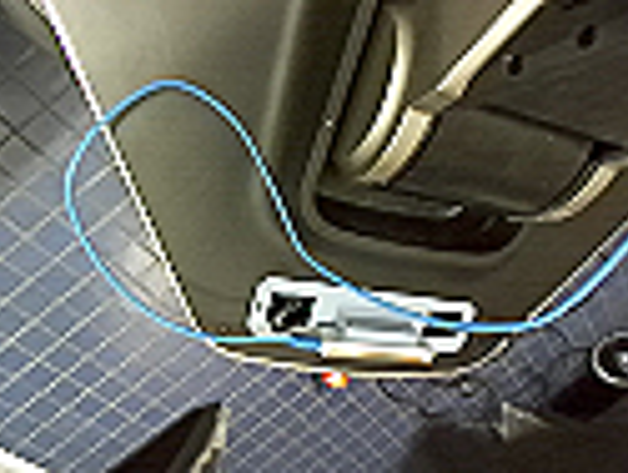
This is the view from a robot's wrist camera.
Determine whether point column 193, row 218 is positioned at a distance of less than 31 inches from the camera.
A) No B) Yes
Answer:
B)
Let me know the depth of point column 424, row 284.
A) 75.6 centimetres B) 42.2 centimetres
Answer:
B)
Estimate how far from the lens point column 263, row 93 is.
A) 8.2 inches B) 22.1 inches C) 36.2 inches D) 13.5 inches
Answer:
D)
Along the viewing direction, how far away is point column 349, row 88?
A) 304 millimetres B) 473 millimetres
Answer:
A)
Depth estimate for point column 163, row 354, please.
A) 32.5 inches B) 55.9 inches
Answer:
A)
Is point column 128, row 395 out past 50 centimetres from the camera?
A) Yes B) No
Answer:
A)
